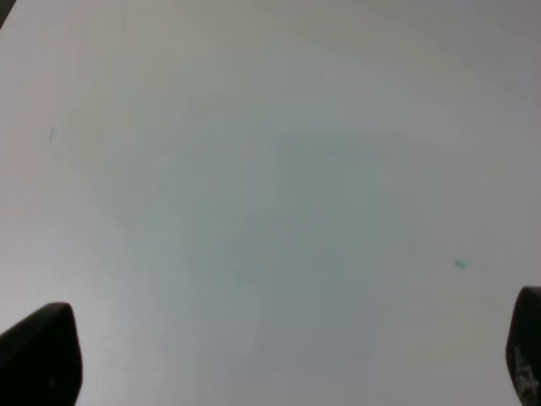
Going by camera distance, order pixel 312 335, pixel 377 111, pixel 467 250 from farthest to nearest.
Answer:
pixel 377 111
pixel 467 250
pixel 312 335

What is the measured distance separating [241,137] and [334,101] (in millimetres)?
96

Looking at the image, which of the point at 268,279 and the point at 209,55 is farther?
the point at 209,55

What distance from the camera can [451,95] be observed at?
49.6 centimetres

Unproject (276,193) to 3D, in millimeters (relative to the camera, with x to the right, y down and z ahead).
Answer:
(4, -8, 418)

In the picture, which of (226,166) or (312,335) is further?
(226,166)

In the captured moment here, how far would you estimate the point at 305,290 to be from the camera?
1.238 feet

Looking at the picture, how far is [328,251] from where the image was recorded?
0.396m

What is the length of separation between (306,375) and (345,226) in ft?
0.392

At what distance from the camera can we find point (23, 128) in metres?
0.420

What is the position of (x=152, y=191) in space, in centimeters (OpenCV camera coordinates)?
(-9.1, -0.9, 40.4)

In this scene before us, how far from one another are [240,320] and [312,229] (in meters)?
0.092

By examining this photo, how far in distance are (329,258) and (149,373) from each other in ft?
0.493

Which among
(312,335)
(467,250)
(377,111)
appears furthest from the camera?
(377,111)

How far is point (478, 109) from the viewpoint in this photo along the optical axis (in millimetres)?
491

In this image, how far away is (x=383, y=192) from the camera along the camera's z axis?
43.0 centimetres

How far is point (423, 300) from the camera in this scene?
0.385 m

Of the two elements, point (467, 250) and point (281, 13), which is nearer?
point (467, 250)

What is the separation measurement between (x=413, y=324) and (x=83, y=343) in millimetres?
225

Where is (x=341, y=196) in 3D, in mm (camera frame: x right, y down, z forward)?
(58, -5, 423)

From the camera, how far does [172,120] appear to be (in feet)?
1.452

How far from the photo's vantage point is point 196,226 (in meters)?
0.393

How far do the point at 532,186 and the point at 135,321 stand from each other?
34.3cm
